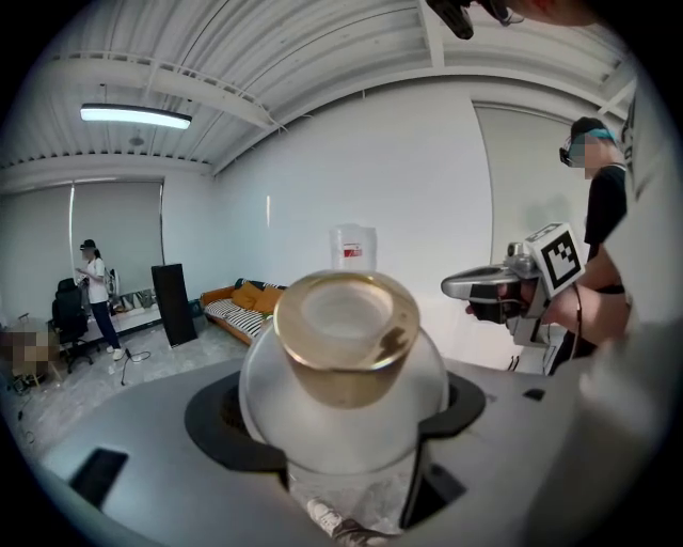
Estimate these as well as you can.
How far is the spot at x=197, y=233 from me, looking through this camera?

Roughly 244.9 cm

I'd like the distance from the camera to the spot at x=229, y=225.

Roughly 253.3 cm

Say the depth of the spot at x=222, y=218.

Roughly 263.8 cm

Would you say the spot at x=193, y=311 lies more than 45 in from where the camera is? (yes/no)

Yes

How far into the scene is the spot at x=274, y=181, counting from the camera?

Roughly 185.5 cm

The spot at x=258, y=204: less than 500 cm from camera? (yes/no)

Yes

